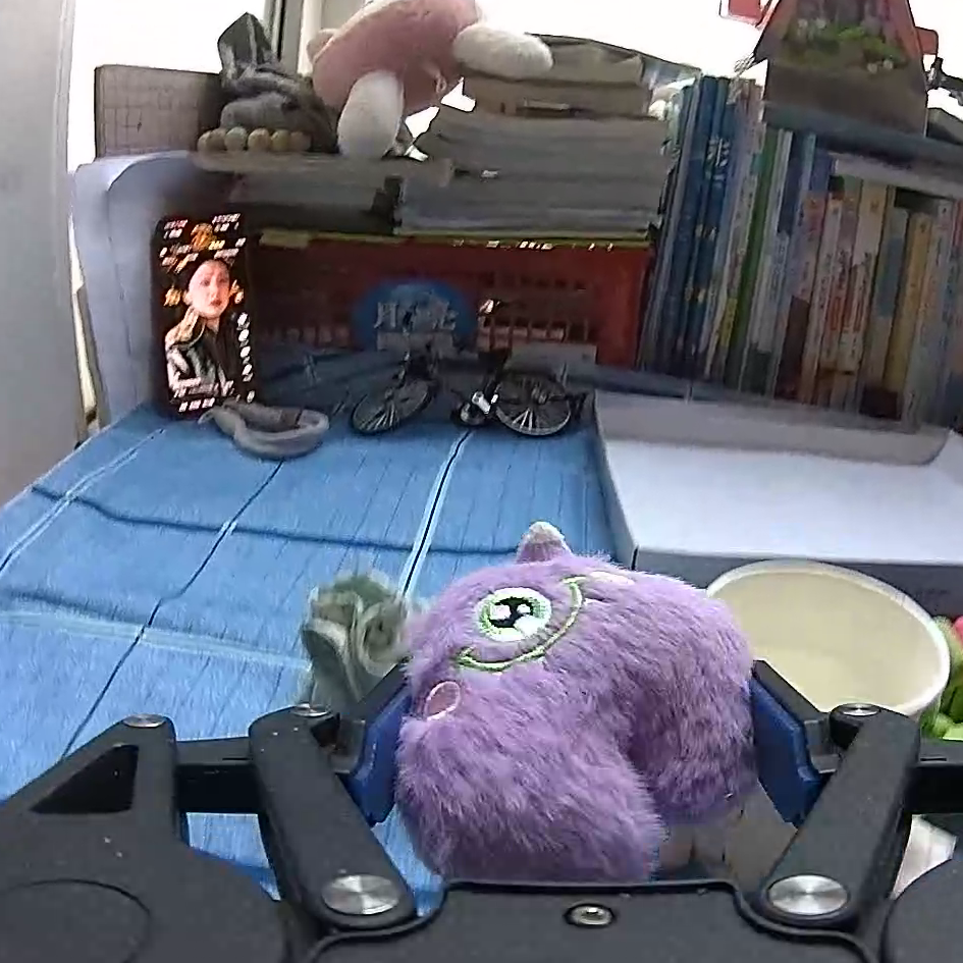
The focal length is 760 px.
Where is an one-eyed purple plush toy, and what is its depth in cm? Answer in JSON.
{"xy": [565, 705], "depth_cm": 11.9}
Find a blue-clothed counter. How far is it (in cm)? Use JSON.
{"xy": [116, 563], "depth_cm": 33.7}
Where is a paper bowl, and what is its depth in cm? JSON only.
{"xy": [840, 639], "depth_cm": 23.4}
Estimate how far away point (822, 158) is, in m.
0.599
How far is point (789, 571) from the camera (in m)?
0.237
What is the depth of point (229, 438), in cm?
48.9
